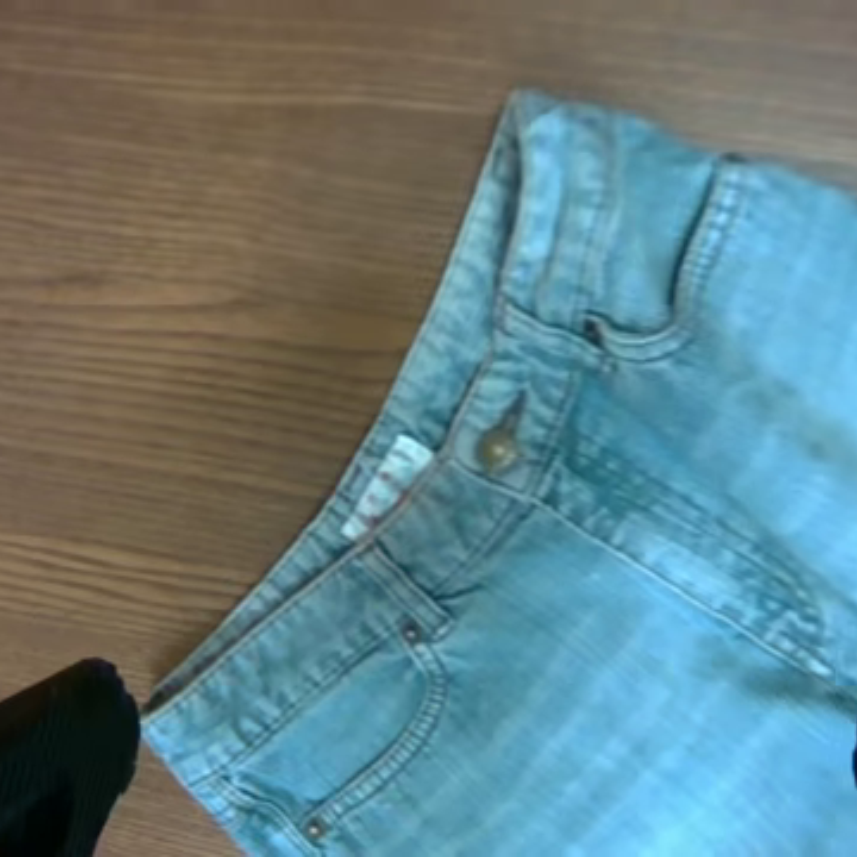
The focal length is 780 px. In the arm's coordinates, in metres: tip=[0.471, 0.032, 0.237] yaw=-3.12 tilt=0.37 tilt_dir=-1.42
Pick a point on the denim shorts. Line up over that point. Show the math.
Denim shorts: pixel (796, 451)
Where the gripper would land: (520, 461)
Gap right in the picture ≈ 0.116 m
Gap up in the picture ≈ 0.005 m
Picture right, in the arm's axes = (cos(yaw), sin(yaw)) = (cos(-3.12), sin(-3.12)) = (-1.000, -0.022)
Picture up, in the arm's axes = (-sin(yaw), cos(yaw)) = (0.022, -1.000)
Move = gap right × picture right + gap up × picture up = 0.116 × (-1.000, -0.022) + 0.005 × (0.022, -1.000) = (-0.116, -0.008) m
Target = tip + move = (0.471, 0.032) + (-0.116, -0.008) = (0.355, 0.024) m
Distance to move = √((-0.116)² + (-0.008)²) = 0.116 m
Lined up before the move (within 0.02 m)? 0.116 ≥ 0.02, so no
